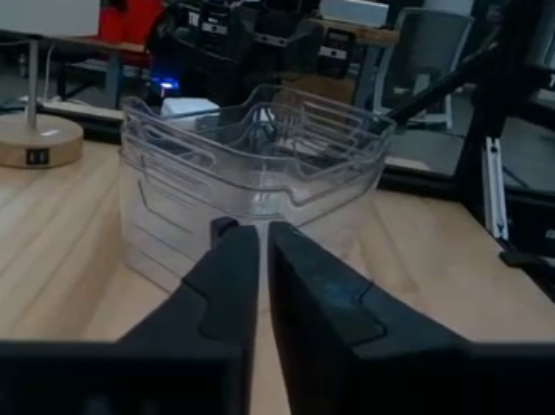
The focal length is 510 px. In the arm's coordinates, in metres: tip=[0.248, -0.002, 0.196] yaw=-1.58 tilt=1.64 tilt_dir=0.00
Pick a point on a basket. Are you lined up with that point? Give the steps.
Basket: pixel (226, 179)
Going straight down, the gripper lands: below the image
Gap right in the image ≈ 0.001 m
Gap up in the image ≈ 0.244 m
Image right, in the arm's axes = (cos(yaw), sin(yaw)) = (cos(-1.58), sin(-1.58)) = (-0.009, -1.000)
Image up, in the arm's axes = (-sin(yaw), cos(yaw)) = (1.000, -0.009)
Move = gap right · image right + gap up · image up = 0.001 · (-0.009, -1.000) + 0.244 · (1.000, -0.009) = (0.244, -0.003) m
Goal = tip + move = (0.248, -0.002) + (0.244, -0.003) = (0.492, -0.005) m
Distance to move = √(0.244² + (-0.003)²) = 0.244 m
Lined up (within 0.02 m)? 0.244 ≥ 0.02, so no
